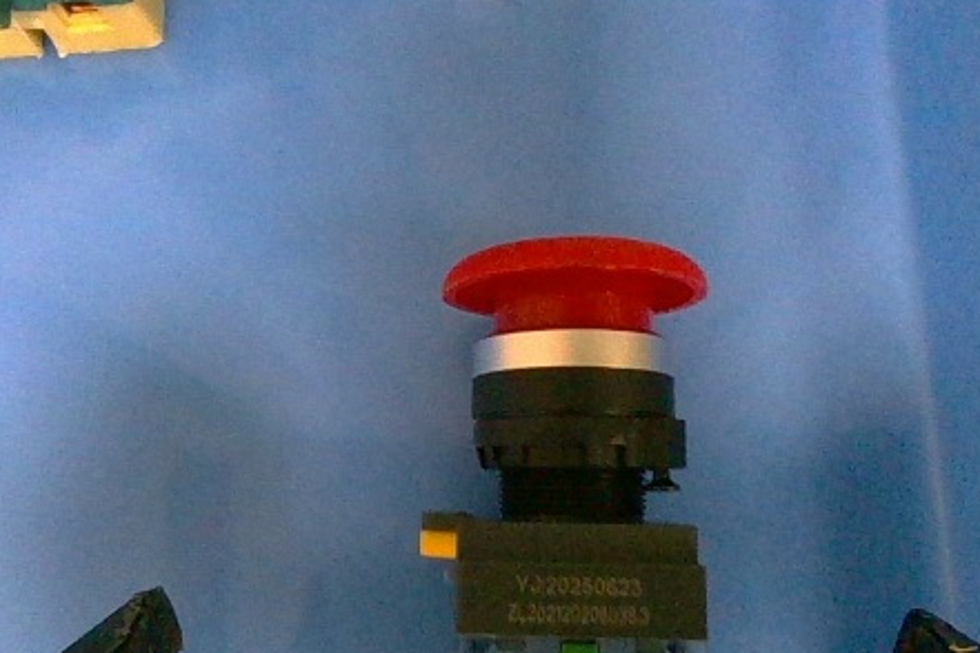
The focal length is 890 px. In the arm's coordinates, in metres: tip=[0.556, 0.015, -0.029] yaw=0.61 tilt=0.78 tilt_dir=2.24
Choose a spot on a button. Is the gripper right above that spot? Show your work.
Button: pixel (578, 536)
Spot straight below the gripper: (515, 603)
Offset right in the picture ≈ 0.009 m
Offset up in the picture ≈ 0.009 m
Picture right, in the arm's axes = (cos(yaw), sin(yaw)) = (cos(0.61), sin(0.61)) = (0.820, 0.573)
Picture up, in the arm's axes = (-sin(yaw), cos(yaw)) = (-0.573, 0.820)
Move = offset right * picture right + offset up * picture up = 0.009 * (0.820, 0.573) + 0.009 * (-0.573, 0.820) = (0.002, 0.013) m
Goal = tip + move = (0.556, 0.015) + (0.002, 0.013) = (0.558, 0.028) m
Distance to move = sqrt(0.002^2 + 0.013^2) = 0.013 m
Lined up (within 0.02 m)? 0.013 < 0.02, so yes
